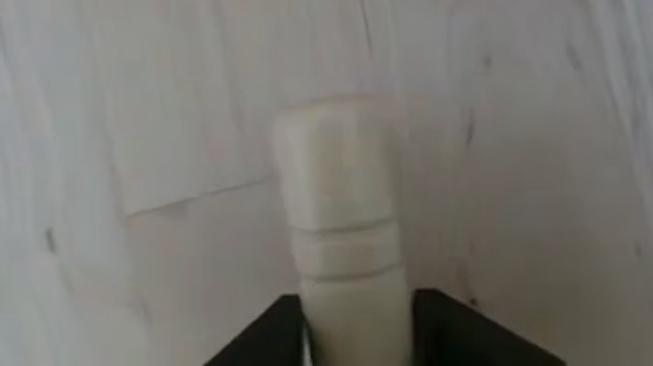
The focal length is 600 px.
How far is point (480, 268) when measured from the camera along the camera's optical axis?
0.10 m

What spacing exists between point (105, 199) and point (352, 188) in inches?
1.84

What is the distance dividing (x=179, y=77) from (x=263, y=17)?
1.7 centimetres

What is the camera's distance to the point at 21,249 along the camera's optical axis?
4.22 inches

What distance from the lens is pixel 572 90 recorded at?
0.307ft

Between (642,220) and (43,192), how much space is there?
100mm

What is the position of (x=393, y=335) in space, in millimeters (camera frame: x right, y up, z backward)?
(10, -22, -88)

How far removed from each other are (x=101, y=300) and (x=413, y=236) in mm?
56

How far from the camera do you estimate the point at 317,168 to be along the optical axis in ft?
0.28

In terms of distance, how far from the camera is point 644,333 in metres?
0.09

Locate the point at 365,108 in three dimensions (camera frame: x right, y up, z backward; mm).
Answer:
(6, 11, -88)

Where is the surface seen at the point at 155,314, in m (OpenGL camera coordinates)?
(-0.030, -0.023, -0.104)

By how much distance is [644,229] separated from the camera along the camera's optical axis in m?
0.09

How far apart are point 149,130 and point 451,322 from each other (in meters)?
0.06

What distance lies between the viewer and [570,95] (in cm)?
9.4

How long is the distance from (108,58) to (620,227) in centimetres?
8.8

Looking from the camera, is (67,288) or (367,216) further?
(67,288)

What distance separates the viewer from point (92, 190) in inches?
4.14

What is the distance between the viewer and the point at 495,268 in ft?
0.31

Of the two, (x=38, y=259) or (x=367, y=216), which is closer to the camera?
(x=367, y=216)
